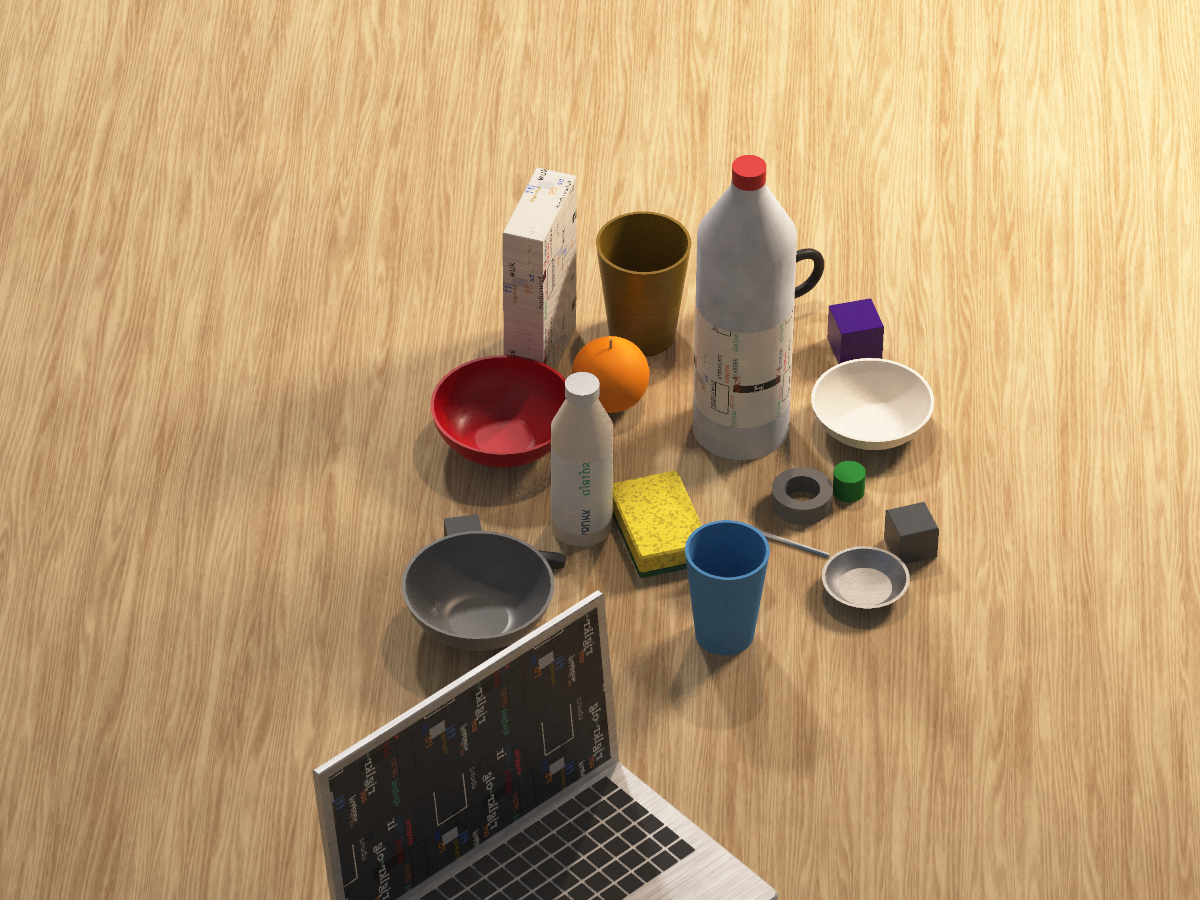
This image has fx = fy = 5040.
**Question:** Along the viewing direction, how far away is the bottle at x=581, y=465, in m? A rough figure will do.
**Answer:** 4.4

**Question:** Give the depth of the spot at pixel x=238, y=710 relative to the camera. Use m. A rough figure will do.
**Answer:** 4.3

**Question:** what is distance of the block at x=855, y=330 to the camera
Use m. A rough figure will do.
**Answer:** 4.6

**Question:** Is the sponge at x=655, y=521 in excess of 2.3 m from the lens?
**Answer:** yes

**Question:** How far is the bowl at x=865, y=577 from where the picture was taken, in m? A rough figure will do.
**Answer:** 4.4

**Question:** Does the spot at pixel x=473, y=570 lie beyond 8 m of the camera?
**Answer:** no

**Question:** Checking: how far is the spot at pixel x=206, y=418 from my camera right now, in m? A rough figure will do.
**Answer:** 4.6

